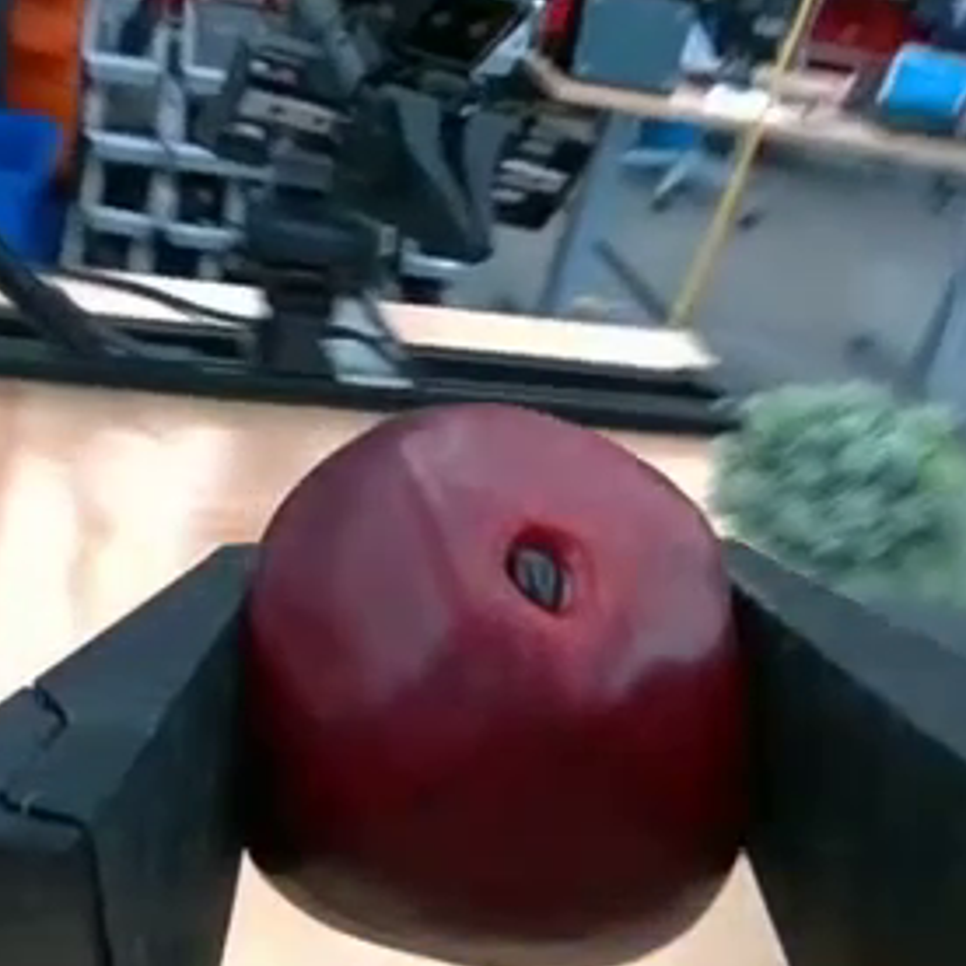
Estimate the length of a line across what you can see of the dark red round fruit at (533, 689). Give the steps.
Actual size ~ 3.9 cm
Edges: (250, 689), (743, 689)
Apparent size = 743 - 250 = 493 px
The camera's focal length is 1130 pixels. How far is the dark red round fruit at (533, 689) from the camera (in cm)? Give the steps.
Distance from the camera = focal length * actual size / apparent size = 1130 * 3.9 / 493 = 8.9 cm
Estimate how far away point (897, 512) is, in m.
0.564
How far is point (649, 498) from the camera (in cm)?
9.5
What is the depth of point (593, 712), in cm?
8.1
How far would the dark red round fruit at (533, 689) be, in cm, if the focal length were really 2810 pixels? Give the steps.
Distance from the camera = focal length * actual size / apparent size = 2810 * 3.9 / 493 = 22.2 cm
